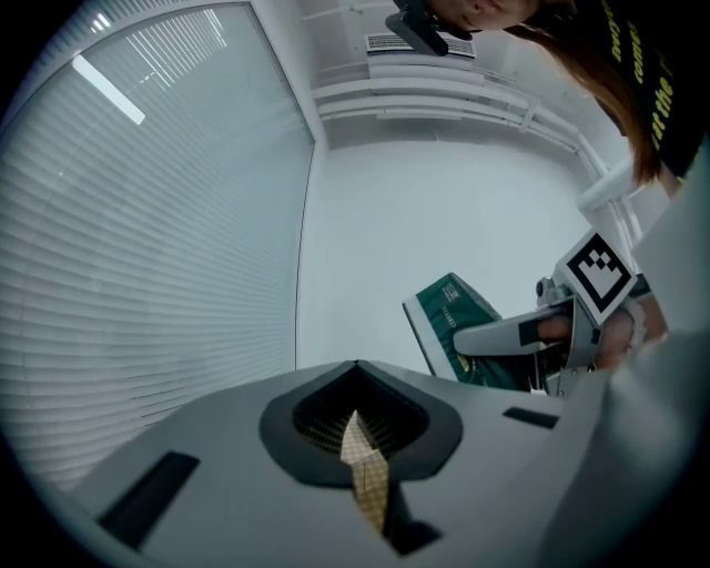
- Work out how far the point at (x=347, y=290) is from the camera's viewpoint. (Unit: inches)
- 41.5 inches from the camera.
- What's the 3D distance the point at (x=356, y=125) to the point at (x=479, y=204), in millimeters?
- 1521 millimeters
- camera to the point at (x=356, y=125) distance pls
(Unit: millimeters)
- Maybe 1447 millimeters.
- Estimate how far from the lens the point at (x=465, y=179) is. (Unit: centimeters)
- Close to 111.2 centimeters.
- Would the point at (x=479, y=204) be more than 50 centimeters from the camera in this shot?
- Yes
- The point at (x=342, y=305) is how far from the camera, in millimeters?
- The depth is 1038 millimeters.
